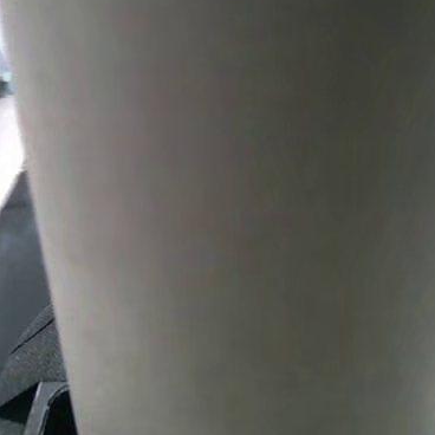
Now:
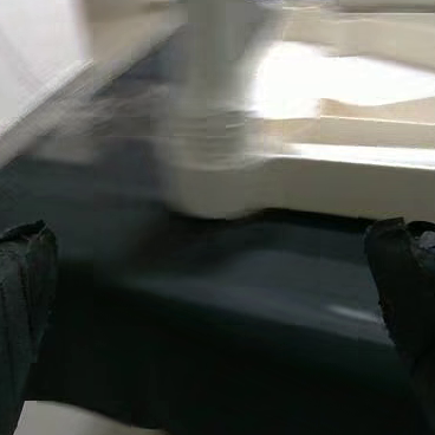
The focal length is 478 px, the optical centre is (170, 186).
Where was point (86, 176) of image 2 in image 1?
out of view
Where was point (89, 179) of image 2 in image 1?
out of view
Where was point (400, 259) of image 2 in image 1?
on the gripper
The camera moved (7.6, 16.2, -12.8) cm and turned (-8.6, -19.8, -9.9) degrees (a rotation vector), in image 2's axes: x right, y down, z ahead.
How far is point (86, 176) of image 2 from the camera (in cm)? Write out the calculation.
In image 1: out of view, so can't triangulate
Depth by eye ≈ 27.3 cm
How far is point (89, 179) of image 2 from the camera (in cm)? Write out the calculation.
In image 1: out of view, so can't triangulate
Depth by eye ≈ 27.2 cm
